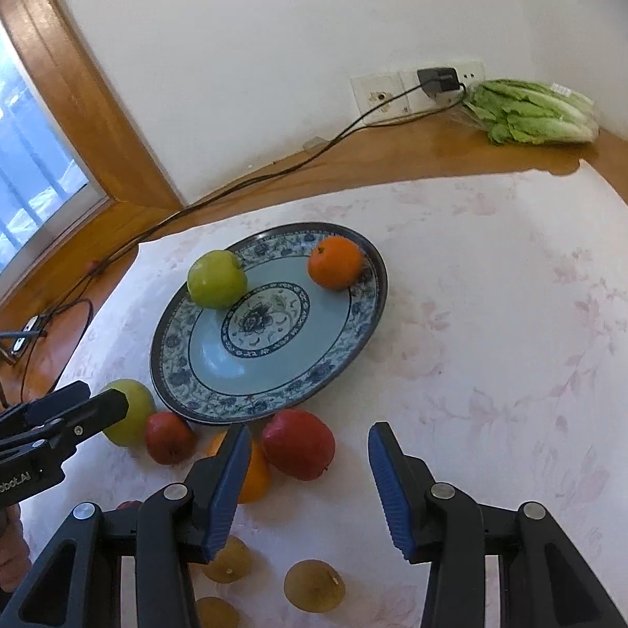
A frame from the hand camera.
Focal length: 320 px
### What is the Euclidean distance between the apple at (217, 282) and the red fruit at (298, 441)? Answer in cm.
13.5

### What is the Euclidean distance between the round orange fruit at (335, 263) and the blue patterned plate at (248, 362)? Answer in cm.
8.2

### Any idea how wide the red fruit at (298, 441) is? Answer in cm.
3.2

